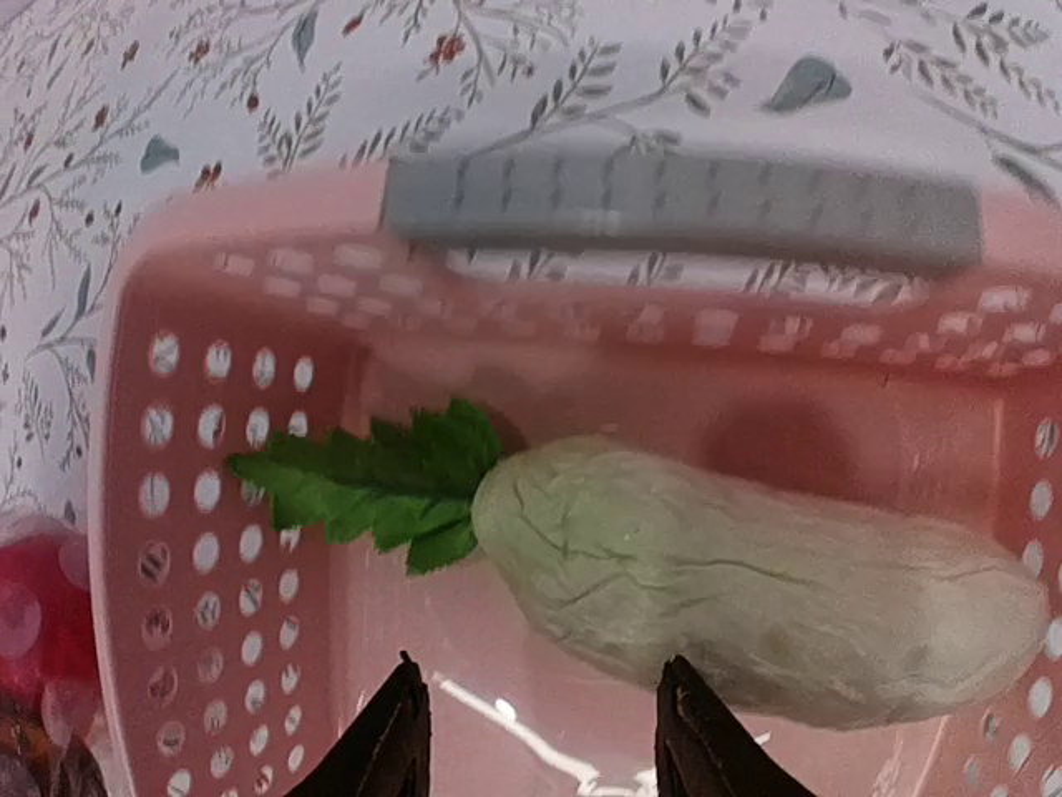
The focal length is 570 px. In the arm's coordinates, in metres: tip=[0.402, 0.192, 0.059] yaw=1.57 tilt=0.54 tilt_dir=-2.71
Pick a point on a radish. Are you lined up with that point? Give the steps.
Radish: at (823, 613)
Where the gripper would land: (588, 599)
Offset right in the image ~ 0.050 m
Offset up in the image ~ 0.013 m (measured in the arm's xy plane; from this camera angle, the point appears below the landing spot)
Image right, in the arm's axes = (cos(yaw), sin(yaw)) = (cos(1.57), sin(1.57)) = (0.001, 1.000)
Image up, in the arm's axes = (-sin(yaw), cos(yaw)) = (-1.000, 0.001)
Move = offset right * image right + offset up * image up = 0.050 * (0.001, 1.000) + 0.013 * (-1.000, 0.001) = (-0.013, 0.050) m
Goal = tip + move = (0.402, 0.192) + (-0.013, 0.050) = (0.389, 0.242) m
Distance to move = sqrt((-0.013)**2 + 0.050**2) = 0.052 m
Lined up (within 0.02 m)? 0.052 >= 0.02, so no
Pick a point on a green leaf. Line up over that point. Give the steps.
Green leaf: at (440, 548)
Where the gripper would land: (588, 599)
Offset right in the image ~ -0.030 m
Offset up in the image ~ 0.018 m
Image right, in the arm's axes = (cos(yaw), sin(yaw)) = (cos(1.57), sin(1.57)) = (0.001, 1.000)
Image up, in the arm's axes = (-sin(yaw), cos(yaw)) = (-1.000, 0.001)
Move = offset right * image right + offset up * image up = -0.030 * (0.001, 1.000) + 0.018 * (-1.000, 0.001) = (-0.018, -0.030) m
Goal = tip + move = (0.402, 0.192) + (-0.018, -0.030) = (0.384, 0.162) m
Distance to move = sqrt((-0.018)**2 + (-0.030)**2) = 0.035 m
Already lined up (within 0.02 m)? 0.035 >= 0.02, so no
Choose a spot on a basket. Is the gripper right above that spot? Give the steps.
Basket: at (304, 306)
Where the gripper would land: (588, 599)
Offset right in the image ~ -0.059 m
Offset up in the image ~ 0.076 m
Image right, in the arm's axes = (cos(yaw), sin(yaw)) = (cos(1.57), sin(1.57)) = (0.001, 1.000)
Image up, in the arm's axes = (-sin(yaw), cos(yaw)) = (-1.000, 0.001)
Move = offset right * image right + offset up * image up = -0.059 * (0.001, 1.000) + 0.076 * (-1.000, 0.001) = (-0.076, -0.059) m
Goal = tip + move = (0.402, 0.192) + (-0.076, -0.059) = (0.326, 0.133) m
Distance to move = sqrt((-0.076)**2 + (-0.059)**2) = 0.096 m
Lined up (within 0.02 m)? 0.096 >= 0.02, so no
